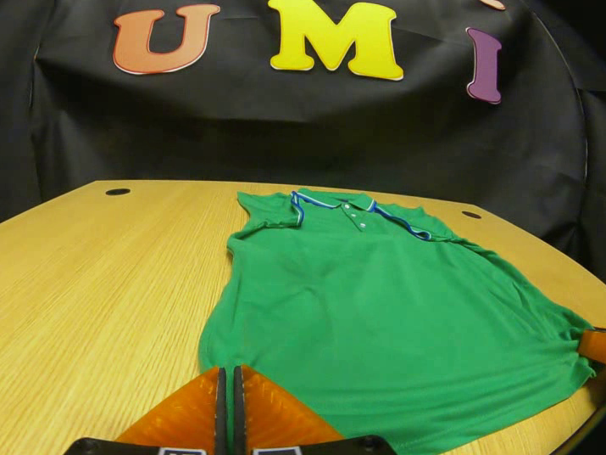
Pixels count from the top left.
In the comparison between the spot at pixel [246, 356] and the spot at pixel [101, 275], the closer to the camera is the spot at pixel [246, 356].
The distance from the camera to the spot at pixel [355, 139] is 66.8 cm.
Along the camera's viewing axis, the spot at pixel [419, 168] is 73.0 cm out.
